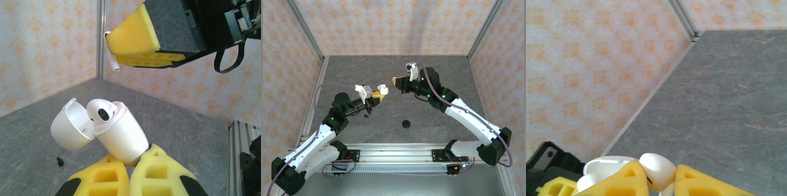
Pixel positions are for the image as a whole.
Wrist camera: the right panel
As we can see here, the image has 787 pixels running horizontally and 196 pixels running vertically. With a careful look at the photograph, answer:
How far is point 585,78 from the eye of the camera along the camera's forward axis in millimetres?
675

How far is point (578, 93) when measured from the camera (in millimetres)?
675

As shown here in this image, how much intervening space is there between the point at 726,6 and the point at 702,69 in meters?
0.22

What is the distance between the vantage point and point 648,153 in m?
0.09

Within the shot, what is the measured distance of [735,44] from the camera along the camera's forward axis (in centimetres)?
64.7

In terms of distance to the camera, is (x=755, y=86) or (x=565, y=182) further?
(x=755, y=86)

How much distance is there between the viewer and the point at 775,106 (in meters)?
0.44

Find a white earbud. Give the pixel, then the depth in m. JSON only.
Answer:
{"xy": [657, 170], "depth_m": 0.083}

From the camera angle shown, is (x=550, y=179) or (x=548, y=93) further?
(x=548, y=93)

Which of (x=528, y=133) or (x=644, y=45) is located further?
(x=644, y=45)

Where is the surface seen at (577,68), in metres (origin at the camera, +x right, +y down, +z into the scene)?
(-0.251, -0.093, 0.653)

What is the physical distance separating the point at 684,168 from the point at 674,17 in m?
0.81

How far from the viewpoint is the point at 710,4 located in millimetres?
698

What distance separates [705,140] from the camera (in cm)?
49.0

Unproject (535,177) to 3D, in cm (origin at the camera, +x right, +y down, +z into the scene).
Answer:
(-10.4, 6.8, 17.7)

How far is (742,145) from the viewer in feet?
1.41

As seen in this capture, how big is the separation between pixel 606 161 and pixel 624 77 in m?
0.62

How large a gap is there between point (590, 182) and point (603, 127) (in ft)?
2.09
